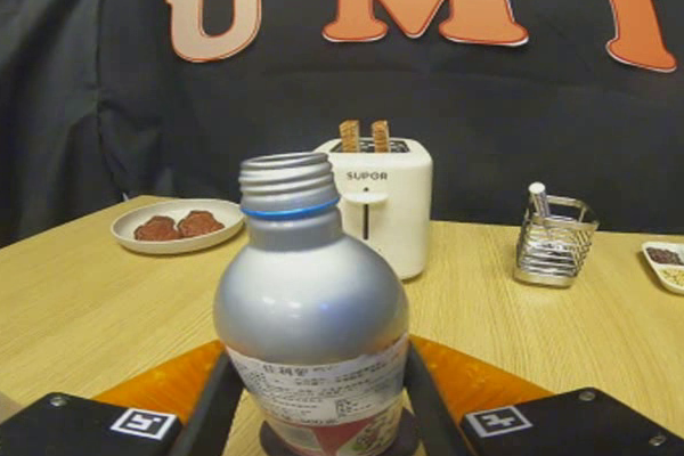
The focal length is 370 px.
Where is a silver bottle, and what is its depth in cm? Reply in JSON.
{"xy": [312, 308], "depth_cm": 9.6}
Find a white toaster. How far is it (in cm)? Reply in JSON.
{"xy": [385, 205], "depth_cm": 40.4}
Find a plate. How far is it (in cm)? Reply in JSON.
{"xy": [177, 227], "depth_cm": 56.9}
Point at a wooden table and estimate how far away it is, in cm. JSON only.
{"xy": [51, 314], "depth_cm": 33.9}
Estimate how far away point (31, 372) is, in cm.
24.2
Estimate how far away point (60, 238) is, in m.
0.545
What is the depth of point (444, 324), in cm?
32.9
